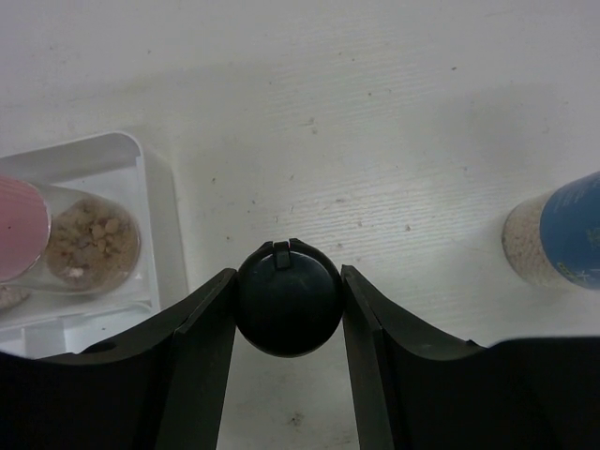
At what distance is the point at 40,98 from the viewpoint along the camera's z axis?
26.5 centimetres

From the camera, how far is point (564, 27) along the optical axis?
0.256m

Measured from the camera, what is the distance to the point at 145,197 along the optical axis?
0.668 feet

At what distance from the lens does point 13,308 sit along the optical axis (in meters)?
0.237

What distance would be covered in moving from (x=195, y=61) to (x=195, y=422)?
0.247 meters

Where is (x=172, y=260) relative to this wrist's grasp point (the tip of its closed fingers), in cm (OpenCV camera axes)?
(-7.3, 0.0, 7.1)

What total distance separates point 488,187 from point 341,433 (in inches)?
7.11

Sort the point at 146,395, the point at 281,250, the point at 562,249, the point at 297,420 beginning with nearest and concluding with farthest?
the point at 146,395, the point at 281,250, the point at 562,249, the point at 297,420

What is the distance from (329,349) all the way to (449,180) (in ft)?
0.438

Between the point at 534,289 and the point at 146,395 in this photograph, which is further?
the point at 534,289

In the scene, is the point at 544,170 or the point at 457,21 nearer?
the point at 544,170

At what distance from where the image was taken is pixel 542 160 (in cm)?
24.1

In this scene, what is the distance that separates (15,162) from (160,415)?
226 millimetres

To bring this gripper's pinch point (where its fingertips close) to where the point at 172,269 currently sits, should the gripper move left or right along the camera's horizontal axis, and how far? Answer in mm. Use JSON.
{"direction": "left", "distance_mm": 72}

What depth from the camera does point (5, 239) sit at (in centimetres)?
14.5

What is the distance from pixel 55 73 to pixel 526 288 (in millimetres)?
357

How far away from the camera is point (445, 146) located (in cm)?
24.5

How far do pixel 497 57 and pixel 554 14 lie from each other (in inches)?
2.09

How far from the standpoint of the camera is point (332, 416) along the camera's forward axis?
0.726 feet

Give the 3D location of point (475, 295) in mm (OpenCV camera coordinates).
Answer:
(109, 42, 229)

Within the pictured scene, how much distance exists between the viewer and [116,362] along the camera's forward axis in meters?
0.056

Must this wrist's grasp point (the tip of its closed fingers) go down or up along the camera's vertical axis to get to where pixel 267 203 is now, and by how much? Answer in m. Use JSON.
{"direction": "up", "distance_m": 0.035}

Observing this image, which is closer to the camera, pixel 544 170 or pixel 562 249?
pixel 562 249

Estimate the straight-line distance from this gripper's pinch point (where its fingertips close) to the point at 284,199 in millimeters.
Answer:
103

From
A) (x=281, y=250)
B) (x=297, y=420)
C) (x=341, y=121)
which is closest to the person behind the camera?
(x=281, y=250)

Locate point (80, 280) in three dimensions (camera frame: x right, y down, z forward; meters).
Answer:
(-0.122, 0.029, 0.202)

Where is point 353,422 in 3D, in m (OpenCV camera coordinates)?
(0.031, 0.117, 0.220)
